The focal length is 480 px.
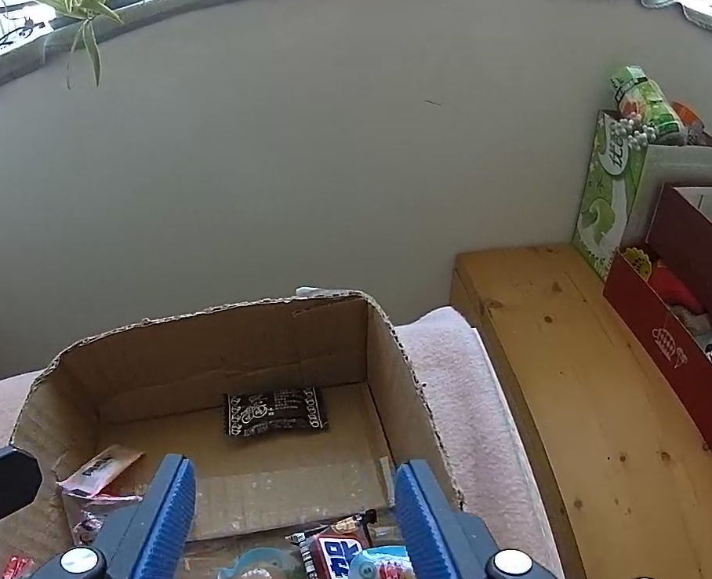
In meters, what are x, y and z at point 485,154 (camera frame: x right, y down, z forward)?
(0.187, -0.194, 0.657)

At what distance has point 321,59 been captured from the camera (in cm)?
53.8

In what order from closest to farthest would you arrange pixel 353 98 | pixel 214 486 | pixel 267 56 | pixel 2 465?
pixel 2 465
pixel 214 486
pixel 267 56
pixel 353 98

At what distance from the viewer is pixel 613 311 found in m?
0.654

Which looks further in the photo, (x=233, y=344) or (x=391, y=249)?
(x=391, y=249)

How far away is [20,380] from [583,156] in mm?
761

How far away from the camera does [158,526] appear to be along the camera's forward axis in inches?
3.24

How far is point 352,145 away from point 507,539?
0.529 meters

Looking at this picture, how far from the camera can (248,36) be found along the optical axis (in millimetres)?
503

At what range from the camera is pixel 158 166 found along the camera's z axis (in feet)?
1.902

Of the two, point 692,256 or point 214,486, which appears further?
point 692,256

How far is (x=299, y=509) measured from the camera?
199 millimetres

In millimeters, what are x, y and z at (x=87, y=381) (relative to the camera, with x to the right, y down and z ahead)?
(-137, 45, 218)

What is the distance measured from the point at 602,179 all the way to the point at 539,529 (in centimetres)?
61.5

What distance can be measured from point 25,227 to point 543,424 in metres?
0.740

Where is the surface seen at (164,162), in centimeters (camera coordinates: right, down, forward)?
(-24.1, -17.0, 57.7)

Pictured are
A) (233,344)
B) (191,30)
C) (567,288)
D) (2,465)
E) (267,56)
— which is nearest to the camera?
(2,465)

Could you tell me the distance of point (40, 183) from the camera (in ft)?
1.794

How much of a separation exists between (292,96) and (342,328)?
0.423 meters

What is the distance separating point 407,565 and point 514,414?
0.455 m

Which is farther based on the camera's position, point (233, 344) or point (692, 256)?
point (692, 256)

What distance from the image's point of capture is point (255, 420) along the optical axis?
229mm

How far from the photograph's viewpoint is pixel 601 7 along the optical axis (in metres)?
0.520
